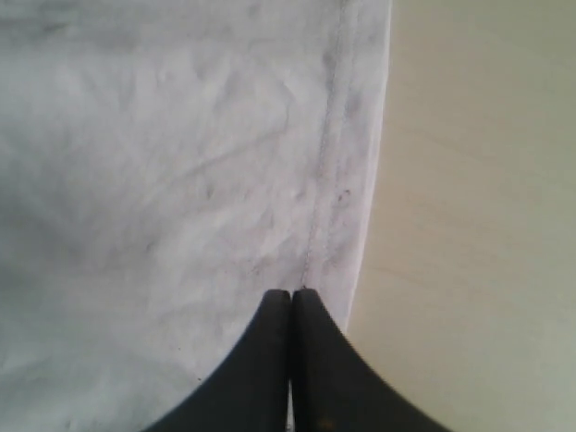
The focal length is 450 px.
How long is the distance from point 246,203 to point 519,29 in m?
0.135

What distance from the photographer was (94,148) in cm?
17.4

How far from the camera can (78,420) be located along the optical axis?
0.550ft

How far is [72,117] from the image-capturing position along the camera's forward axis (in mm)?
175

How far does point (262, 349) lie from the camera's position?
8.7 centimetres

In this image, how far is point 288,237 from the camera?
177mm

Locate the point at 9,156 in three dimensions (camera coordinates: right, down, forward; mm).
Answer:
(-104, -22, 172)

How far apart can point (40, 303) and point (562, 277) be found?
19.8 centimetres

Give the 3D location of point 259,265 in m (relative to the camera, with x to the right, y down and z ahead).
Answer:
(-0.011, 0.019, 0.175)

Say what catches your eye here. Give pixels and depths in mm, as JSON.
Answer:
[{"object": "hem", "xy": [332, 178], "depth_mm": 179}]

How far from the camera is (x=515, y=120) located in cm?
18.4

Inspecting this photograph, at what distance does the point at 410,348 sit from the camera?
0.575ft

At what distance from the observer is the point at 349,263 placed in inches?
6.91

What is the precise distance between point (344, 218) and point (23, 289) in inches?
4.77

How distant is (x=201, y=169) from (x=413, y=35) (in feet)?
0.342
